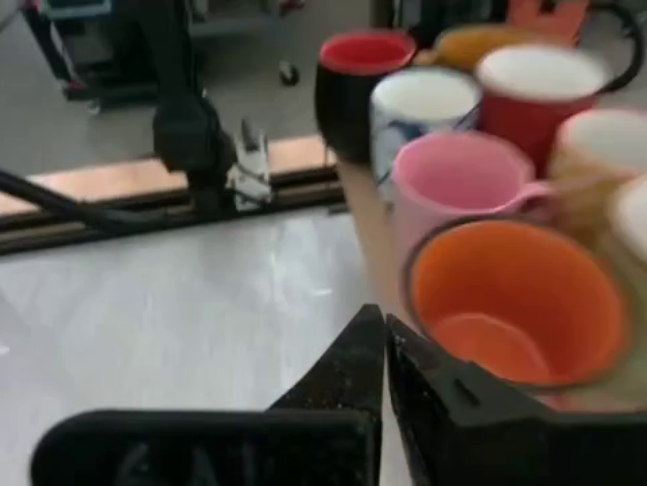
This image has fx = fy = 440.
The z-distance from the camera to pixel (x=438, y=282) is 25.0 cm.
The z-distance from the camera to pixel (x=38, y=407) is 44.6 cm.
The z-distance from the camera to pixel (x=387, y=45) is 40.0 cm.
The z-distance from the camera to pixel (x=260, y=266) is 56.0 cm.
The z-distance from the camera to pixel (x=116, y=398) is 44.7 cm.
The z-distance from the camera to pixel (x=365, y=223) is 39.2 cm.
